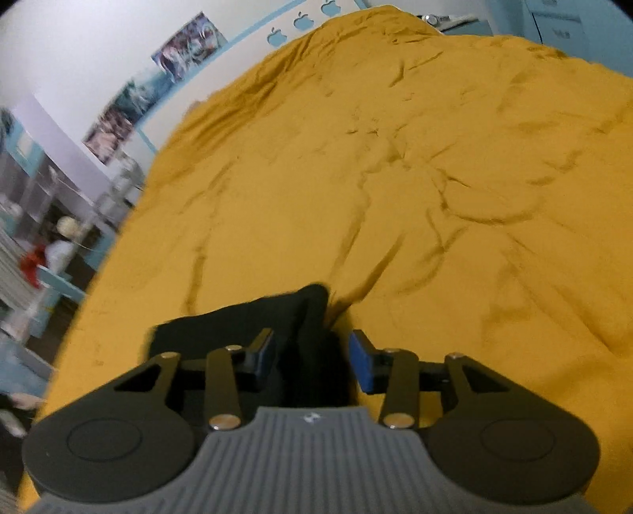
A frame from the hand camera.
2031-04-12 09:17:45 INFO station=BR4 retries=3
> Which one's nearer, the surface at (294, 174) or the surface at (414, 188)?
the surface at (414, 188)
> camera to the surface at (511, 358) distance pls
136 millimetres
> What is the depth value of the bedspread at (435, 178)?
288 millimetres
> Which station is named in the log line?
BR4
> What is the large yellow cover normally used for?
Covering a bed
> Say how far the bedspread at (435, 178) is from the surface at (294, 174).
285 millimetres
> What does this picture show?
It shows a gripper held over a bed with a yellow cover and a black cloth on top, in a room seen at a tilt.
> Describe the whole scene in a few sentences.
A wide, wrinkled mustard-yellow cover fills most of the view, with a dark piece of cloth lying on it near the gripper. The two black jaws of the gripper sit at the bottom edge. Behind the cover are a pale wall with pictures and apple shapes, light blue furniture, and a cluttered area on the left.
